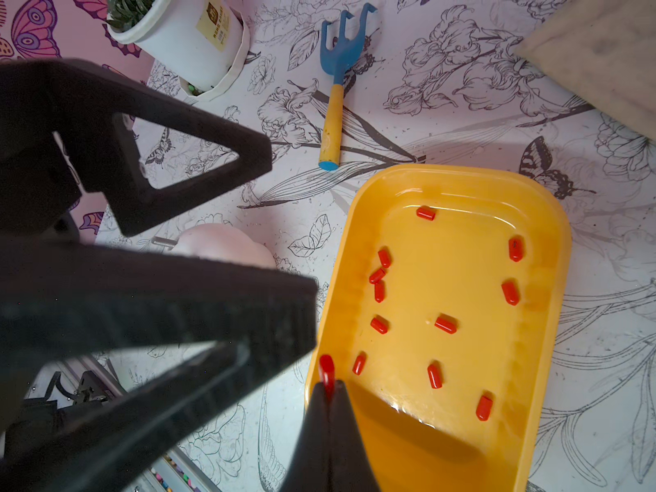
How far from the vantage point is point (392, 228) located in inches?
11.99

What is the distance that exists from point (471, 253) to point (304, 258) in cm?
18.9

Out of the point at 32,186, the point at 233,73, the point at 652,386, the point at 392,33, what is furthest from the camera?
the point at 233,73

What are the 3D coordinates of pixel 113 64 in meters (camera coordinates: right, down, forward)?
(-0.488, -0.384, 0.621)

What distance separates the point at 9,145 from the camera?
77mm

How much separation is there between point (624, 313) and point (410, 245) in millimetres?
169

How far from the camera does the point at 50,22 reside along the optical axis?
0.528m

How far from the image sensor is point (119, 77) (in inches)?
3.98

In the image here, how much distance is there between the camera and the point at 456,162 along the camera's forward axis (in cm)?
29.0

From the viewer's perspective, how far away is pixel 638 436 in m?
0.202

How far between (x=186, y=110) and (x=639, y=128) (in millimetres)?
332

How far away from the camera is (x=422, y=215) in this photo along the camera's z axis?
289mm

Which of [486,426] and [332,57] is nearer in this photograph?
[486,426]

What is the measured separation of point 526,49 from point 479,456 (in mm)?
351

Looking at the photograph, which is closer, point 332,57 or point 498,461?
point 498,461

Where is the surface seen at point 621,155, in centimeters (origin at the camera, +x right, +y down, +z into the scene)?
(24.6, -7.1, 23.1)

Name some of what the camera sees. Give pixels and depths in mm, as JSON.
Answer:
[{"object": "yellow tray", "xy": [452, 170], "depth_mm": 227}, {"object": "blue hand rake", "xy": [339, 85], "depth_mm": 352}]

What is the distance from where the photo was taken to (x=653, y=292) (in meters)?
0.210
